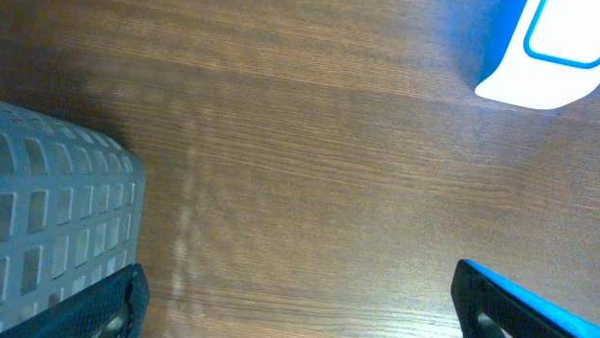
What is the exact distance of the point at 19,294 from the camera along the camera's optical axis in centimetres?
17.5

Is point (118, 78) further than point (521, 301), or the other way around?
point (118, 78)

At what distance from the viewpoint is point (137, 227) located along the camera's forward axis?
350 mm

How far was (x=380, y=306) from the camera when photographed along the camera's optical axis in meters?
0.345

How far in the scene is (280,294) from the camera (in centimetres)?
35.0

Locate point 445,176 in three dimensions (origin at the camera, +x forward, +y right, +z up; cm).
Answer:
(34.2, 16.1, -0.9)

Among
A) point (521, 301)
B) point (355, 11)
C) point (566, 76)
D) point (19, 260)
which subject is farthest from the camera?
point (355, 11)

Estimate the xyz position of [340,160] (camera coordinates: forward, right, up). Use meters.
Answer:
(0.347, 0.045, 0.010)

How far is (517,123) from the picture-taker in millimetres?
337

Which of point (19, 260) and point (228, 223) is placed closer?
point (19, 260)

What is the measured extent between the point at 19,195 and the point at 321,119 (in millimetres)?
262

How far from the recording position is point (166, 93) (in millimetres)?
359

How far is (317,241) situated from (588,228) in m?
0.298

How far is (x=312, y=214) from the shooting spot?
34.9 centimetres

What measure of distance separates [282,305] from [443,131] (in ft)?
0.870

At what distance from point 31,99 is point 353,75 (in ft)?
1.242

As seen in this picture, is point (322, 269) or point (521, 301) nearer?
point (521, 301)

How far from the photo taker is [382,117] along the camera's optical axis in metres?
0.345

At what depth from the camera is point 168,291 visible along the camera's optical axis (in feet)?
1.171

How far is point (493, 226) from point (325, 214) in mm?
186

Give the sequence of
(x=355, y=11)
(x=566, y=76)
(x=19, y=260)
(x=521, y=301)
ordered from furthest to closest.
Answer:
1. (x=355, y=11)
2. (x=566, y=76)
3. (x=19, y=260)
4. (x=521, y=301)

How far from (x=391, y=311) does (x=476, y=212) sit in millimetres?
145

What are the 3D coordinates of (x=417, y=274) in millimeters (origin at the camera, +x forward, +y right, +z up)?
(343, 131, -117)
